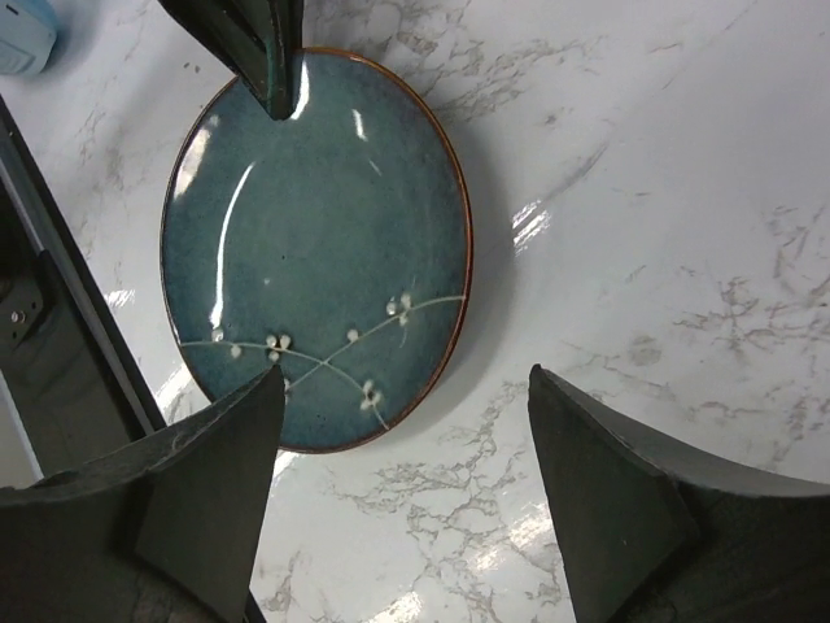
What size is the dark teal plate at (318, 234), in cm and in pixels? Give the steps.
Real size: about 21.5 cm
Opposite edges: (316, 51), (316, 451)
Size in the image = 451 - 51 = 400 px
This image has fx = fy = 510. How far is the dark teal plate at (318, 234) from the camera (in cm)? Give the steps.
Distance = focal length * real size / size in the image = 510 * 21.5 / 400 = 27.4 cm
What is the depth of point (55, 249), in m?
0.43
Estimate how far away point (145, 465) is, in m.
0.08
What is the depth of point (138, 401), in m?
0.38
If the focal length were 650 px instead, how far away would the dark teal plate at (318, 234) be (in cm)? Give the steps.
Distance = focal length * real size / size in the image = 650 * 21.5 / 400 = 34.9 cm
